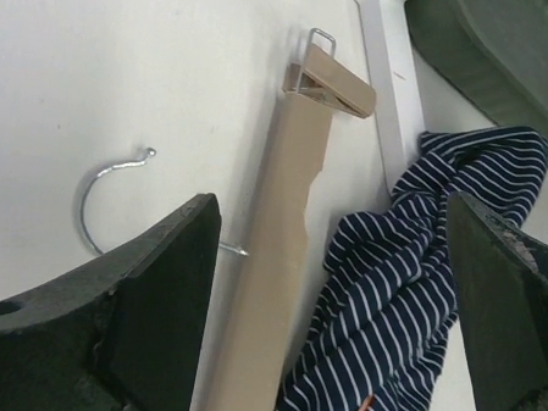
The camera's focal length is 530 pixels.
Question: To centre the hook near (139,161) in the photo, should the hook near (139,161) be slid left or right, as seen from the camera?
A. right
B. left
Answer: A

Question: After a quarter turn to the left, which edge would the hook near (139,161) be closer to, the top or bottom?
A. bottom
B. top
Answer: A

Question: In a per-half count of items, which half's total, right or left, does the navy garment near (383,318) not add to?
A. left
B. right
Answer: A

